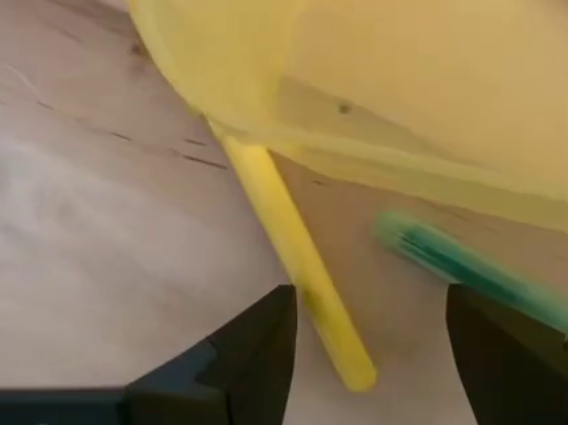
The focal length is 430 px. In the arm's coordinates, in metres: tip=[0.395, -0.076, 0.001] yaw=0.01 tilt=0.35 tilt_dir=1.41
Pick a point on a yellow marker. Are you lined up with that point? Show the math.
Yellow marker: pixel (297, 271)
Spot straight below the gripper: (369, 299)
Gap right in the image ≈ -0.020 m
Gap up in the image ≈ 0.008 m
Image right, in the arm's axes = (cos(yaw), sin(yaw)) = (cos(0.01), sin(0.01)) = (1.000, 0.010)
Image up, in the arm's axes = (-sin(yaw), cos(yaw)) = (-0.010, 1.000)
Move = gap right · image right + gap up · image up = -0.020 · (1.000, 0.010) + 0.008 · (-0.010, 1.000) = (-0.020, 0.008) m
Target = tip + move = (0.395, -0.076) + (-0.020, 0.008) = (0.375, -0.068) m
Distance to move = √((-0.020)² + 0.008²) = 0.022 m
Lined up (within 0.02 m)? 0.022 ≥ 0.02, so no
